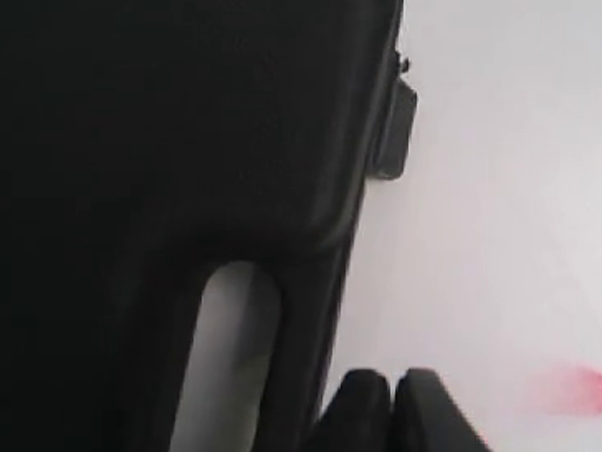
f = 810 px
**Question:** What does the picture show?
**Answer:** A robot's or hand-held gripper's view of a large black plastic object with a handle-like slot, against a pale surface with a blurry red patch.

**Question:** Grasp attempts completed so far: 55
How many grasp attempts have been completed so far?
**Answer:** 55 grasp attempts

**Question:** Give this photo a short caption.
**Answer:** Close-up of a dark plastic case

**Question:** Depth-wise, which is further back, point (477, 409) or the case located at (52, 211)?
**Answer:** Point (477, 409).

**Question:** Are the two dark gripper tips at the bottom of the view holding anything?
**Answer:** No, nothing can be seen held between the tips.

